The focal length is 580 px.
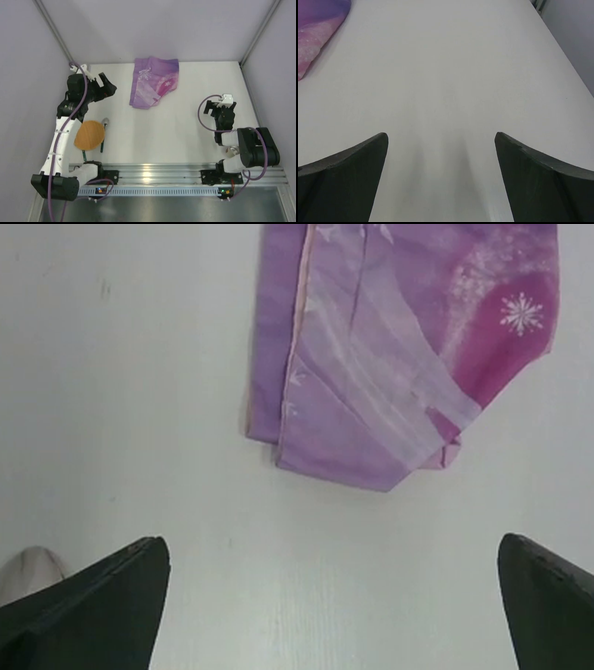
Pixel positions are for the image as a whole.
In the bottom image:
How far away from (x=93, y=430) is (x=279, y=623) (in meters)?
0.188

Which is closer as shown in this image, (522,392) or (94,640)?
(94,640)

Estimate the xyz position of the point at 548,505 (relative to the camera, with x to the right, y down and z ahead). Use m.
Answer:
(0.240, 0.055, 0.532)

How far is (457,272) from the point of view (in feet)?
1.745

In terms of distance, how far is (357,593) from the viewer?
17.45 inches

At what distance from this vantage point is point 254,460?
431 mm

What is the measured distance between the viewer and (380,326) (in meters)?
0.493

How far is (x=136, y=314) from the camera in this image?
0.420m

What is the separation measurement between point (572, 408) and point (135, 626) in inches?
21.48

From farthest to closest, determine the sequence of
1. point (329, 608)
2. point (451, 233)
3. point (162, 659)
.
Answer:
point (451, 233)
point (329, 608)
point (162, 659)

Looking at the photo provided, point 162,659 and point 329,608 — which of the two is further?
point 329,608

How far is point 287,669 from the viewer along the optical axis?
41.2 cm

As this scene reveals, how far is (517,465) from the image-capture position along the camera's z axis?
52.7 centimetres

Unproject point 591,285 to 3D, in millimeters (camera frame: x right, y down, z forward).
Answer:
(318, -174, 610)

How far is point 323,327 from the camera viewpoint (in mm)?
472

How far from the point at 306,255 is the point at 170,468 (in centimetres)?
20.8

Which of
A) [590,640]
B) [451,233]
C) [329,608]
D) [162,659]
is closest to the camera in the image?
[590,640]

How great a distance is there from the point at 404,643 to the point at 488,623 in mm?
87

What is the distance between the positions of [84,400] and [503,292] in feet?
1.224

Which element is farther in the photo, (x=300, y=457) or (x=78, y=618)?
(x=300, y=457)

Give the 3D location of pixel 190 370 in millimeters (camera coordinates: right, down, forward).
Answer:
(-77, -55, 426)

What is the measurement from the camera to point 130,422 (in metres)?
0.404

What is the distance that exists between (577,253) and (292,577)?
18.35 inches
